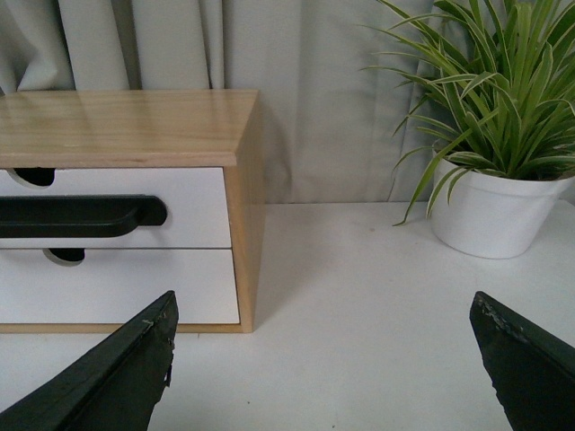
Question: Any idea how far the point at (185,236) is from the point at (162,302) (centimeters)?
Answer: ~23.8 cm

Question: Could you estimate how far the point at (380,378) is from the camera (centimeters)?
Answer: Roughly 34.5 cm from the viewpoint.

Question: Checking: how far is the point at (162,302) from my camera right now (centimeters)?
Answer: Its depth is about 9.2 cm.

Question: The point at (300,315) is how far from the point at (421,362) (centimeters)?
Answer: roughly 13.8 cm

Question: Find the real distance, not the image one, between the point at (341,388) and the point at (380,378). (in centimeters)
Answer: It comes to 4.0 cm.

Question: Please identify which of the point at (300,315) and the point at (341,388) is nearest the camera.
Answer: Going with the point at (341,388).

